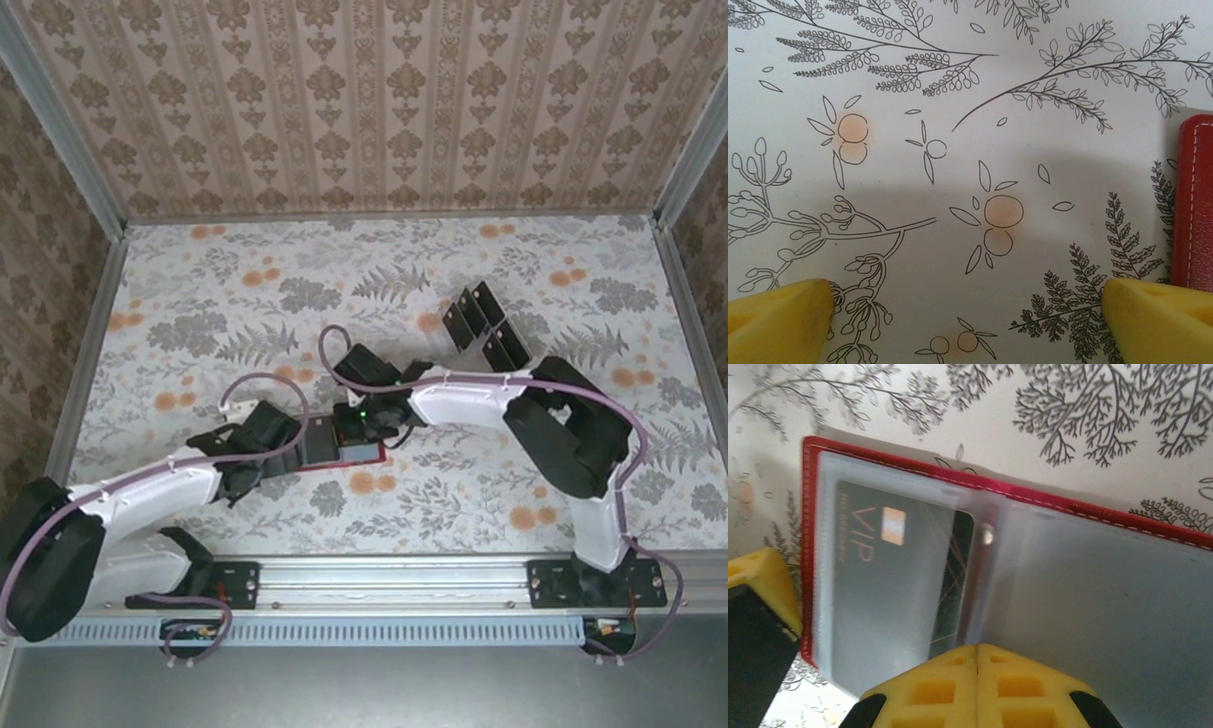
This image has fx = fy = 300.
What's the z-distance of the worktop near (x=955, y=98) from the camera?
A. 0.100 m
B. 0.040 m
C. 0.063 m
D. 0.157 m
A. 0.100 m
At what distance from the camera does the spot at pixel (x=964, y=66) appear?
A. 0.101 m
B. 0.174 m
A. 0.101 m
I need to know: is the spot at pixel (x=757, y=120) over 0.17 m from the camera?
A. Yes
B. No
B. No
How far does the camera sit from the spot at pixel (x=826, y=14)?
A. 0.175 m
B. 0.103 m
B. 0.103 m
